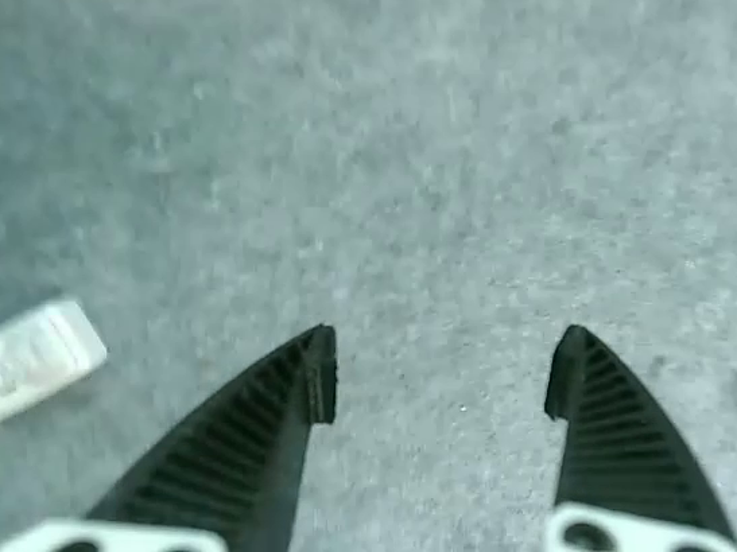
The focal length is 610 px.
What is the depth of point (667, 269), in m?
0.25
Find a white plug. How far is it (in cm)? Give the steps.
Location: (50, 346)
Edges: (0, 326), (42, 399)
Apparent size = sqrt((42 - 0)^2 + (399 - 326)^2) = 84 px
True size ≈ 3.3 cm
Distance from the camera = focal length * true size / apparent size = 610 * 3.3 / 84 = 24.0 cm
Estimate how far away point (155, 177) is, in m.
0.24
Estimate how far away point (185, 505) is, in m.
0.08
